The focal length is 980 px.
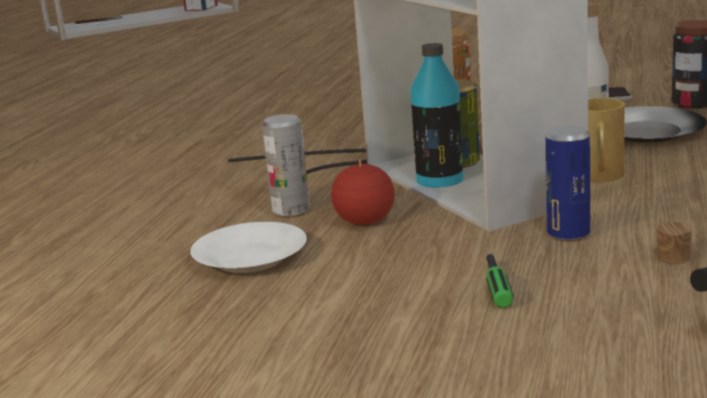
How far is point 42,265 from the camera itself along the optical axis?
1.263 m

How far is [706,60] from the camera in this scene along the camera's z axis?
1.643 meters

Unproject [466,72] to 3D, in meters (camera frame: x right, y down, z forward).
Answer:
(0.200, -0.223, 1.732)

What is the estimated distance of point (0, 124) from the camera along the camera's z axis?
1.970 metres

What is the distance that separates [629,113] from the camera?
1.640m

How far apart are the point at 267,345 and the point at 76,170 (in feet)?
2.463

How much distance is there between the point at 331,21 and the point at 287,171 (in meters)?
1.523

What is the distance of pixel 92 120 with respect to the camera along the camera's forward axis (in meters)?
1.940

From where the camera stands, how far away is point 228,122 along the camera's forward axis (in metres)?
1.844

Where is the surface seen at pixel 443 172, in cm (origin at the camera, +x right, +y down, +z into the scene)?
(12.7, -3.8, 138.7)

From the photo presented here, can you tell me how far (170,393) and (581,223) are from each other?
53.4 centimetres

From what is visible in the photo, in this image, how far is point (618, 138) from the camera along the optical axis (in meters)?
1.360

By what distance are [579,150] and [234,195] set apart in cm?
53.9

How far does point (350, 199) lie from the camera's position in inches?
49.60
